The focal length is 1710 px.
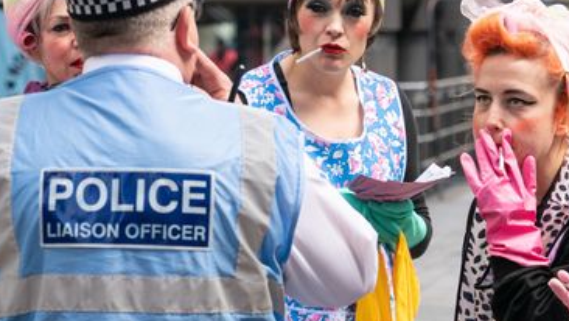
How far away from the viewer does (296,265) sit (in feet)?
9.12

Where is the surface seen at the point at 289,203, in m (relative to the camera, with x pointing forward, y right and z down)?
(2.71, 0.01, 0.07)

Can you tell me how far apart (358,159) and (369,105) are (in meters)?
0.18

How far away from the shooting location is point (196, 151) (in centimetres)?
263

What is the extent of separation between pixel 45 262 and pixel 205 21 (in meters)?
22.4

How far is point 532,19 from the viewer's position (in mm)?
3749

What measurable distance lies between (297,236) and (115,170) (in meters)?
0.33

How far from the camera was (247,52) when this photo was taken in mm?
25217

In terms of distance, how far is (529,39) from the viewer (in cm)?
372

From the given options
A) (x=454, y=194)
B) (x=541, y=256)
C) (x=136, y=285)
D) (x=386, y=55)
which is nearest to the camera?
(x=136, y=285)

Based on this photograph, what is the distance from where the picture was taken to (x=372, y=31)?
4.36 metres

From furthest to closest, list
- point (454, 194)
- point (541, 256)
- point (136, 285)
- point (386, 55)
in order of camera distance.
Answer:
1. point (386, 55)
2. point (454, 194)
3. point (541, 256)
4. point (136, 285)

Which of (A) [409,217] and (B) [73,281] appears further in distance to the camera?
(A) [409,217]

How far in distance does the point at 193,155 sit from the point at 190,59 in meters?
0.29

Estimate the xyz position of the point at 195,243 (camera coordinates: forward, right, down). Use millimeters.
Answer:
(2620, -137, 127)

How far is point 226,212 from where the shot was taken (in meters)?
2.64

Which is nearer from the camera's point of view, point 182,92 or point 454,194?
point 182,92

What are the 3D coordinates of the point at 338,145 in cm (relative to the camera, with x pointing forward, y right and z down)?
(415, 13, -4)

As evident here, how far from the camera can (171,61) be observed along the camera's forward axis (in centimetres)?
279

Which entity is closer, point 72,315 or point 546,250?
point 72,315

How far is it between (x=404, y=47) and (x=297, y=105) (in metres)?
22.5

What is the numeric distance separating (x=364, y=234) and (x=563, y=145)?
3.50 feet

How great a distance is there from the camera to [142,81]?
2.71 meters
